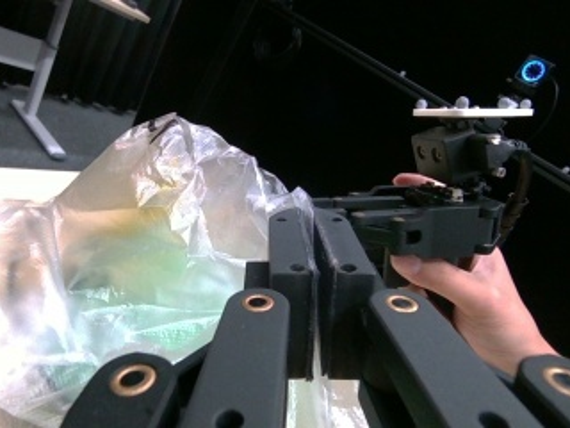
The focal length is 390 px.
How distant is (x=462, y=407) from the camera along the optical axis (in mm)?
50

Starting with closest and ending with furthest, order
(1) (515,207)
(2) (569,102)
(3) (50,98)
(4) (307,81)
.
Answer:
(1) (515,207) < (2) (569,102) < (4) (307,81) < (3) (50,98)

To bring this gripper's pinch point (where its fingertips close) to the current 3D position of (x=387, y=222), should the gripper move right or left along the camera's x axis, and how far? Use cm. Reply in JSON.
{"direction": "right", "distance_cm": 5.3}

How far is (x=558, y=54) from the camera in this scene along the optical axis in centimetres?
108.6

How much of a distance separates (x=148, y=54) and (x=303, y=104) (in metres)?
1.56

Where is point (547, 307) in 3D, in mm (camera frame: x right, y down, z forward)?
(703, 251, 1055)

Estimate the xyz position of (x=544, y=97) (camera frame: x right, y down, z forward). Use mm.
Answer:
(722, -326, 1099)

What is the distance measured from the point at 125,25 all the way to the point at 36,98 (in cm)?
77.0

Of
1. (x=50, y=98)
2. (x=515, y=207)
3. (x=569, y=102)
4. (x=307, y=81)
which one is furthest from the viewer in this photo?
(x=50, y=98)

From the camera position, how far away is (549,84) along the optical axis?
3.587 feet

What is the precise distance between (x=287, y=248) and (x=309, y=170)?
1363mm

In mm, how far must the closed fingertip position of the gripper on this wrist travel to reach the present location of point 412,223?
121

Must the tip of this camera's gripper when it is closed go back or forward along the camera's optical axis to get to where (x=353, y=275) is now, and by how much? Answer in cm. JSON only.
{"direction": "back", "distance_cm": 3.3}

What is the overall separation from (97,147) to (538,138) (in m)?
2.02

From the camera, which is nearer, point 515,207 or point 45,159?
point 515,207

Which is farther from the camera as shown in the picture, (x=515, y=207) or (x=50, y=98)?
(x=50, y=98)

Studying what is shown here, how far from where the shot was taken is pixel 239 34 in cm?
157.7

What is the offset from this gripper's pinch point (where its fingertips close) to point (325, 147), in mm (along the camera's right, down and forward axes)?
(139, -250, 1301)

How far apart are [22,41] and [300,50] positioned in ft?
4.79

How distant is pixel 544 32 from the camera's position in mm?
1105

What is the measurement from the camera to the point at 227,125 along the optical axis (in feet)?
5.45

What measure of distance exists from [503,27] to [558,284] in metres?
0.75

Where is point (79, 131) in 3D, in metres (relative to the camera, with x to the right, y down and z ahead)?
(-1.169, -0.470, 2.143)

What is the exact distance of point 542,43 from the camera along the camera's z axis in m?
1.11

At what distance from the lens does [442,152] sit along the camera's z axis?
253mm

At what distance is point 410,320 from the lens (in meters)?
0.07

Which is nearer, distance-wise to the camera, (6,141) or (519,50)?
(519,50)
